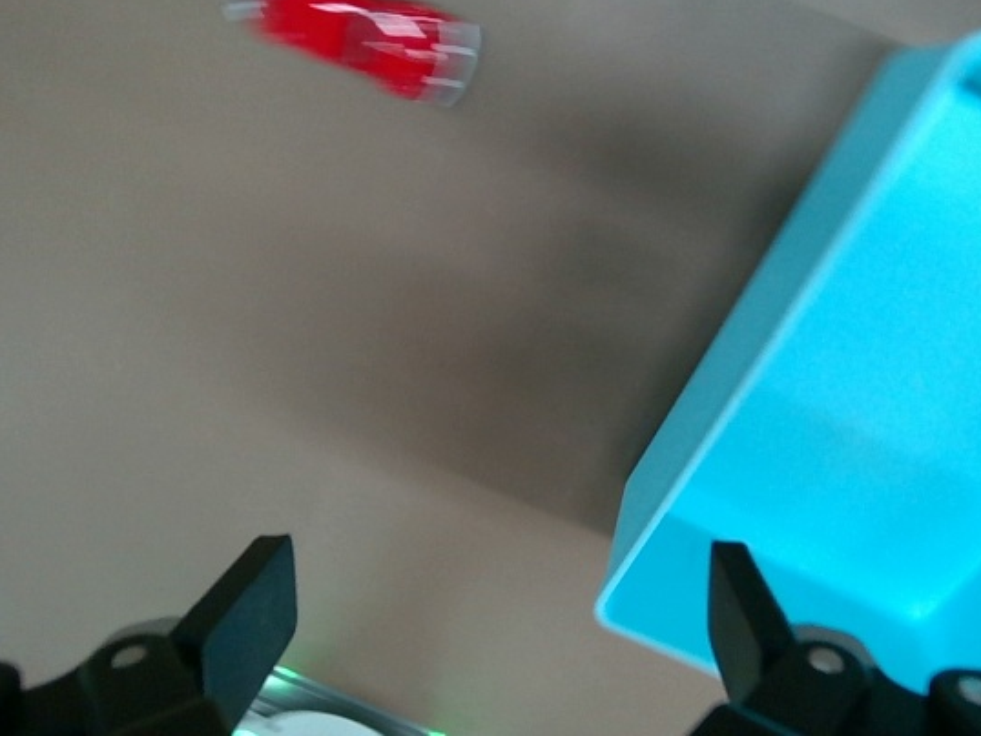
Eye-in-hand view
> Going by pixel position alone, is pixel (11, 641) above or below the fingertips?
below
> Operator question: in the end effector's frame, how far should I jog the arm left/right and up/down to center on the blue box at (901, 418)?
right by 21.3cm and down by 3.6cm
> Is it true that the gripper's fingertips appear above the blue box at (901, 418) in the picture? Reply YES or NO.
NO
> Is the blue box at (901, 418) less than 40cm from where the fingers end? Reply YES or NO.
YES
